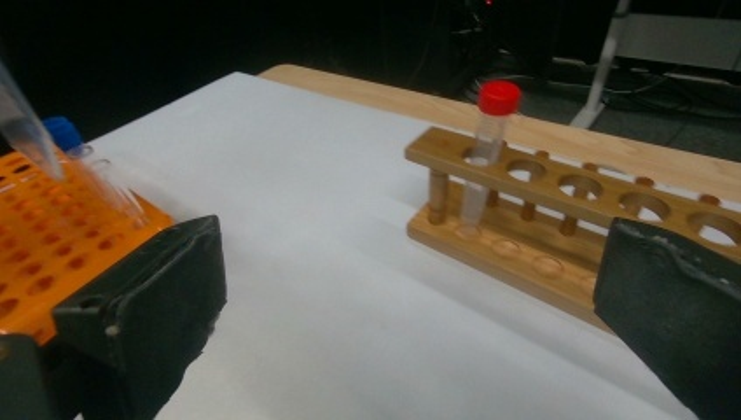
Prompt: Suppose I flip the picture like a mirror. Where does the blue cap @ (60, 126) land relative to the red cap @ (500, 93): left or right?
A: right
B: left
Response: A

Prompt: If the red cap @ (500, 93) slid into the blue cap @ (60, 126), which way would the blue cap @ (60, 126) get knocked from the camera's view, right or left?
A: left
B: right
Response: A

